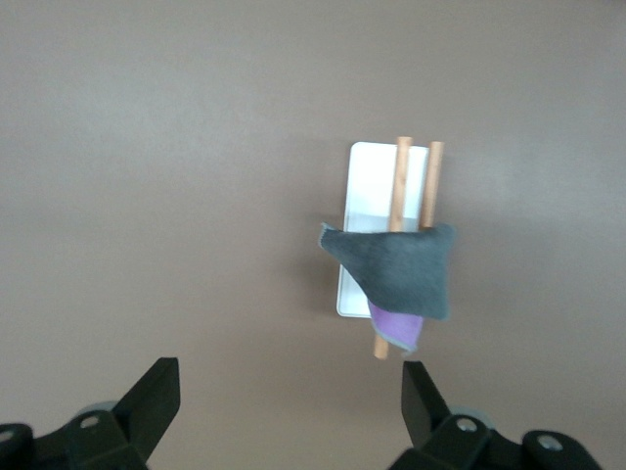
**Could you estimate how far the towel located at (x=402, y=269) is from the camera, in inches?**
15.5in

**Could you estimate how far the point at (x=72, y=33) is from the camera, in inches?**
18.4in

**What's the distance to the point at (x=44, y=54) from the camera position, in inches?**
18.5in

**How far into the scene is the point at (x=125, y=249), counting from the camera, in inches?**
20.4in

